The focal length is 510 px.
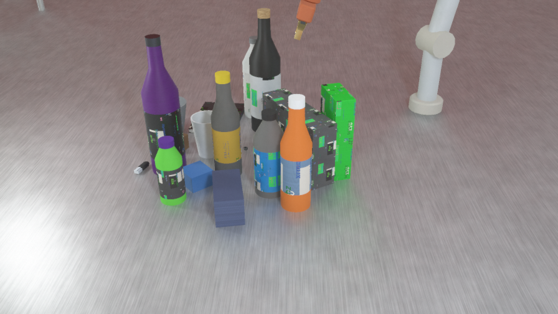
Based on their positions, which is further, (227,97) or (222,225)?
(227,97)

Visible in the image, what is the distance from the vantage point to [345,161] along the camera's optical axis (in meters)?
1.083

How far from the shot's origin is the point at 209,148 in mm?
1173

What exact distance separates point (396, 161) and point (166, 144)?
1.712 ft

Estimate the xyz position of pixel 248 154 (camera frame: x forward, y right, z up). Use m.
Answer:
(1.206, -0.071, 0.007)

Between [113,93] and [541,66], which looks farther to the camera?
[541,66]

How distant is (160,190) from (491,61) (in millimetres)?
1260

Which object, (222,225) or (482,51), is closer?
(222,225)

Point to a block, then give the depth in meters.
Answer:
(228, 198), 0.945 meters

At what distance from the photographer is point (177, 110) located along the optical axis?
1.066 metres

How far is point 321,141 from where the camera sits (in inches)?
40.30

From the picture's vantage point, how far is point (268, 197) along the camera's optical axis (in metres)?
1.045

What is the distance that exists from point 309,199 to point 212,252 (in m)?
0.224

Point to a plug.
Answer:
[141,167]

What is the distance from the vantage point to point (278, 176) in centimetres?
102.6

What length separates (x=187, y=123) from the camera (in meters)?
1.351

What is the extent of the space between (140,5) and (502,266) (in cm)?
210.2

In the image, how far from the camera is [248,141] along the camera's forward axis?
125.9cm

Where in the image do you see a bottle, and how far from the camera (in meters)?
(160, 102), 1.034 meters

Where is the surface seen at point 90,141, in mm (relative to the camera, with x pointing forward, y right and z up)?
(1265, -464, 38)
